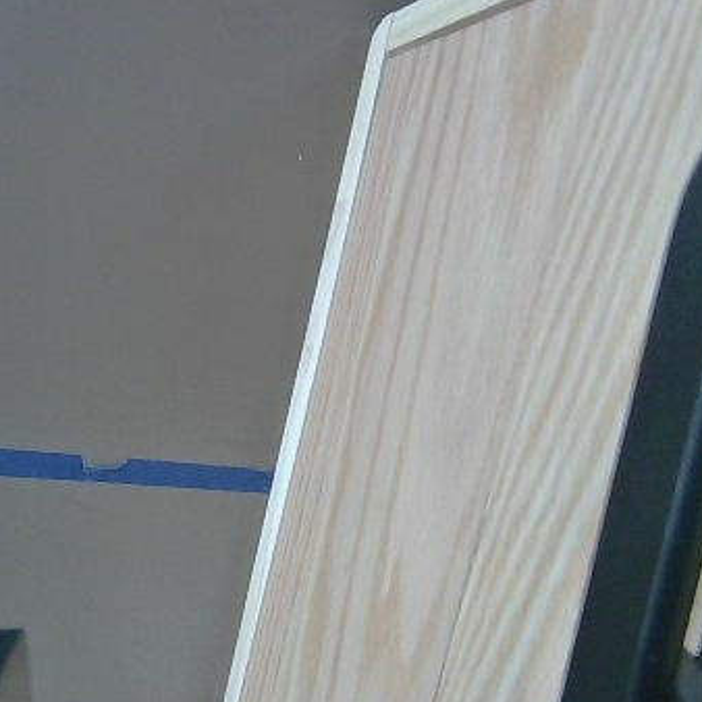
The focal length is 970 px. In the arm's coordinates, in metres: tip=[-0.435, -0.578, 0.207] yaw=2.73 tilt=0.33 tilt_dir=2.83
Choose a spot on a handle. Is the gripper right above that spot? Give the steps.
Handle: pixel (665, 491)
Spot straight below the gripper: (106, 439)
Error right in the image: about 0.031 m
Error up in the image: about 0.034 m (measured in the arm's xy plane; from this camera angle, the point appears below the landing spot)
Image right, in the arm's axes = (cos(yaw), sin(yaw)) = (cos(2.73), sin(2.73)) = (-0.916, 0.400)
Image up, in the arm's axes = (-sin(yaw), cos(yaw)) = (-0.400, -0.916)
Move = error right * image right + error up * image up = 0.031 * (-0.916, 0.400) + 0.034 * (-0.400, -0.916) = (-0.042, -0.019) m
New position = tip + move = (-0.435, -0.578) + (-0.042, -0.019) = (-0.477, -0.597) m
Distance to move = sqrt((-0.042)^2 + (-0.019)^2) = 0.046 m
Lined up (within 0.02 m)? 0.046 >= 0.02, so no
